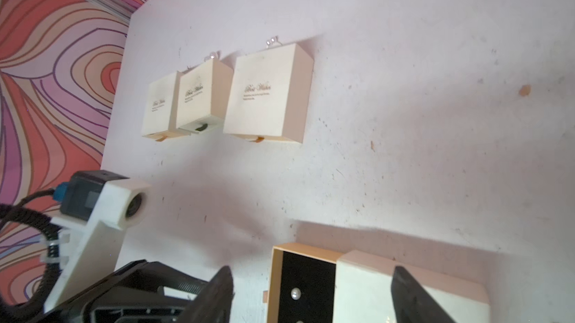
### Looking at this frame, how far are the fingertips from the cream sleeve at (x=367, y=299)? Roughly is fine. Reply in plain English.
roughly 9 cm

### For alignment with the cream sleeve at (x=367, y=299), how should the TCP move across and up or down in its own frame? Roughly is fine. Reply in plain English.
Move 4 cm to the right and 7 cm down.

